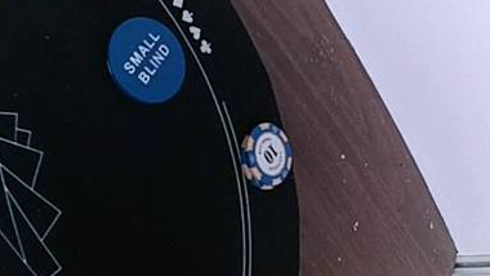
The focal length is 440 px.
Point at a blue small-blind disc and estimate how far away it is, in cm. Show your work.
Location: (146, 57)
Edge pixels: (115, 29), (177, 91)
Span in pixels = √((177 − 115)² + (91 − 29)²) = 88 px
Physical span ≈ 4.8 cm
Depth = focal length × physical span / span in pixels = 440 × 4.8 / 88 = 24.0 cm
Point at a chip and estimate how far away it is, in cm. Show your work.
Location: (267, 147)
Edge pixels: (266, 123), (266, 188)
Span in pixels = 188 − 123 = 65 px
Physical span ≈ 4.2 cm
Depth = focal length × physical span / span in pixels = 440 × 4.2 / 65 = 28.4 cm
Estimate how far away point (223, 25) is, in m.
0.279
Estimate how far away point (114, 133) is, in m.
0.216
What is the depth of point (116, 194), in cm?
21.2
